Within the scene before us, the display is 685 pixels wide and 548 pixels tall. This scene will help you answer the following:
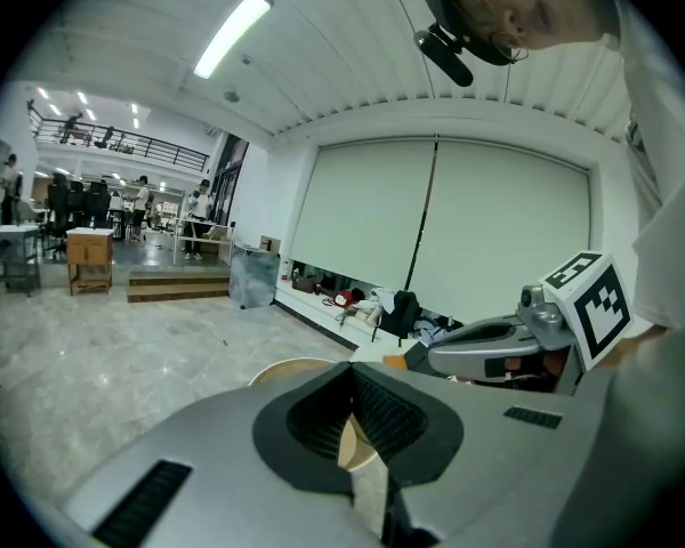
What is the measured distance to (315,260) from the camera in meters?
2.35

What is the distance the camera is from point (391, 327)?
1.54 m

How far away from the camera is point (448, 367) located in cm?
13.2

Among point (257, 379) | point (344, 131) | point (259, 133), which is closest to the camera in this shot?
point (257, 379)

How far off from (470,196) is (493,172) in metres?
0.36

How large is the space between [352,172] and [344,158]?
0.31m

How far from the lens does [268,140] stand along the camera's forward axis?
2.63 meters

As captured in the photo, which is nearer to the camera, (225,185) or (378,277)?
(378,277)

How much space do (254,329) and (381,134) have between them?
2760 millimetres

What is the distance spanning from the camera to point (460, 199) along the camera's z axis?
1.42m

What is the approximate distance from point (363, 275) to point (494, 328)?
1861mm

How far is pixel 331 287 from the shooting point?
2397 mm

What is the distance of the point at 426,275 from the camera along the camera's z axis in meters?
1.64

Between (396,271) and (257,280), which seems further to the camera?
(257,280)

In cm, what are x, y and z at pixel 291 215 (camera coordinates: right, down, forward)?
(-74.3, -86.1, 240.6)

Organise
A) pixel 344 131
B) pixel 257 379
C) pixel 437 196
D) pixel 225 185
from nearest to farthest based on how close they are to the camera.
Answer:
pixel 257 379 < pixel 437 196 < pixel 344 131 < pixel 225 185

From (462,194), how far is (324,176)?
1.80m

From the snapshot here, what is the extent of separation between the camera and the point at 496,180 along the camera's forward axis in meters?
1.21

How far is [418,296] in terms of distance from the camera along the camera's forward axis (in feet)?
5.51

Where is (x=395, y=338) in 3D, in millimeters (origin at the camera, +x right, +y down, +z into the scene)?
(497, 606, 1512)

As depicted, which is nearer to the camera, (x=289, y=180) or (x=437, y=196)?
(x=437, y=196)

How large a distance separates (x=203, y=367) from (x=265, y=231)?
2.23 metres

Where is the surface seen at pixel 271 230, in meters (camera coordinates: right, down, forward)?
(-1.148, -0.710, 2.630)
